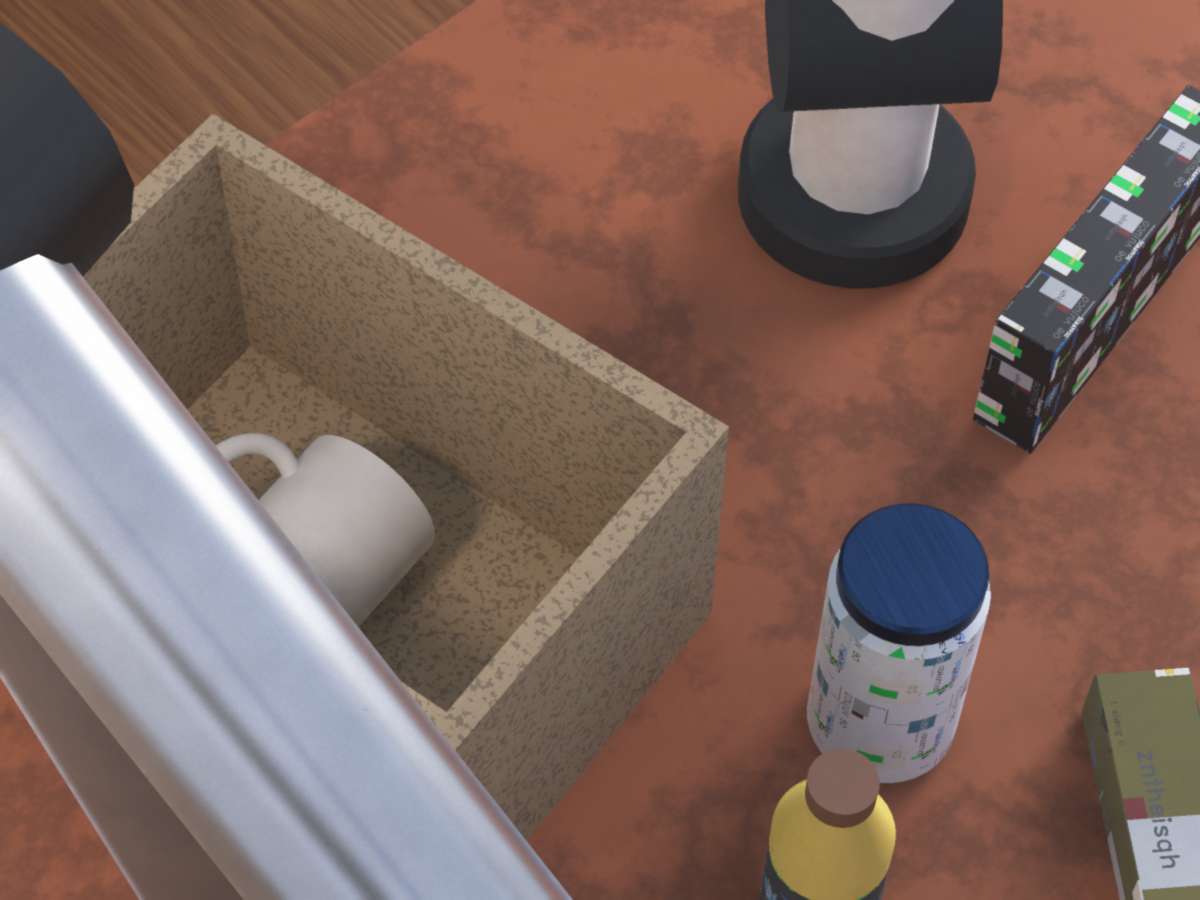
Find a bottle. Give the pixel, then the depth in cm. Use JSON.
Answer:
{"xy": [831, 834], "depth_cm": 113.3}

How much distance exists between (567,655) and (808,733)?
0.182m

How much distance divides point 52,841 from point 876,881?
39.3 centimetres

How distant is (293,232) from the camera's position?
1303 millimetres

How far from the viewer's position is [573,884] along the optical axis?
1.269m

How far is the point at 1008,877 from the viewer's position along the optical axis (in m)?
1.273

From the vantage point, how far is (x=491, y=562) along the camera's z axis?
4.458ft

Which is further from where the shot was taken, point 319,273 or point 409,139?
point 409,139

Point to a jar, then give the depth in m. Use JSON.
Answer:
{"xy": [899, 638], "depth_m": 1.180}

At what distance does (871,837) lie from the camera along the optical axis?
3.743 feet

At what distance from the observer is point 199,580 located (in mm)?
711

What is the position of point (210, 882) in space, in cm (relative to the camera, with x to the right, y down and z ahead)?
(-13.3, 14.8, 92.9)

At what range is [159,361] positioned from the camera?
1.353m

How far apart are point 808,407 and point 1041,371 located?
13.2 centimetres

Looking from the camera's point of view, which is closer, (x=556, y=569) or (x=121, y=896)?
(x=121, y=896)

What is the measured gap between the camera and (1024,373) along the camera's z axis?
135.3 cm

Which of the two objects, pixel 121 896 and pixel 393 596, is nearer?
pixel 121 896

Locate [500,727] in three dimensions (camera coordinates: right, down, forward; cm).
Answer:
(-4.2, 11.8, 115.3)

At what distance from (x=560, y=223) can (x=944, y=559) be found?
375 mm
